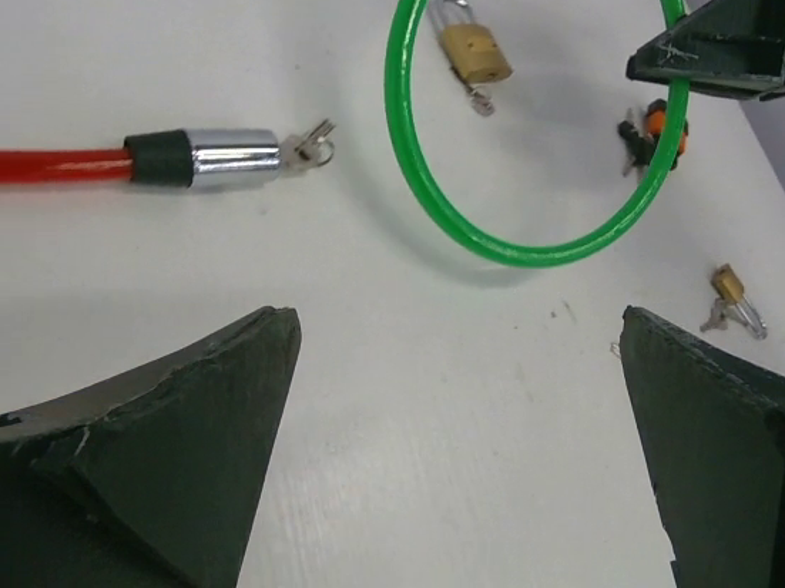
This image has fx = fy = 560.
tcp to the brass padlock at (469, 43) along the approach axis, how far
Roughly is fine. 28 cm.
